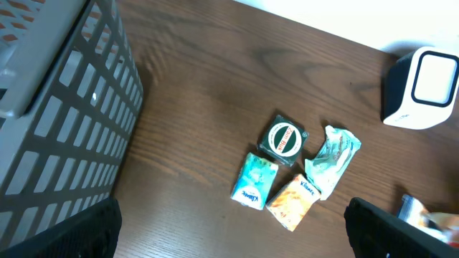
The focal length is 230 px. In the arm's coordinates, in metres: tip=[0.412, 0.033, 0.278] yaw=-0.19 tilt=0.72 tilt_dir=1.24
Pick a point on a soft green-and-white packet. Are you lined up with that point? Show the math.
Soft green-and-white packet: pixel (324, 168)
Spot straight below the gripper: (207, 196)
Gap right in the picture ≈ 0.179 m
Gap up in the picture ≈ 0.044 m
Picture right, in the arm's axes = (cos(yaw), sin(yaw)) = (cos(-0.19), sin(-0.19)) = (0.982, -0.189)
Picture up, in the arm's axes = (-sin(yaw), cos(yaw)) = (0.189, 0.982)
Move = gap right * picture right + gap up * picture up = 0.179 * (0.982, -0.189) + 0.044 * (0.189, 0.982) = (0.184, 0.009) m
New position = tip + move = (0.412, 0.033) + (0.184, 0.009) = (0.596, 0.042) m
Distance to move = sqrt(0.184^2 + 0.009^2) = 0.184 m
Lined up (within 0.02 m)? 0.184 >= 0.02, so no
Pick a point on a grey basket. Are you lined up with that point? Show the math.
Grey basket: pixel (72, 89)
Spot straight below the gripper: (207, 196)
Gap right in the picture ≈ -0.104 m
Gap up in the picture ≈ 0.076 m
Picture right, in the arm's axes = (cos(yaw), sin(yaw)) = (cos(-0.19), sin(-0.19)) = (0.982, -0.189)
Picture up, in the arm's axes = (-sin(yaw), cos(yaw)) = (0.189, 0.982)
Move = gap right * picture right + gap up * picture up = -0.104 * (0.982, -0.189) + 0.076 * (0.189, 0.982) = (-0.088, 0.094) m
New position = tip + move = (0.412, 0.033) + (-0.088, 0.094) = (0.324, 0.127) m
Distance to move = sqrt((-0.088)^2 + 0.094^2) = 0.129 m
Lined up (within 0.02 m)? 0.129 >= 0.02, so no
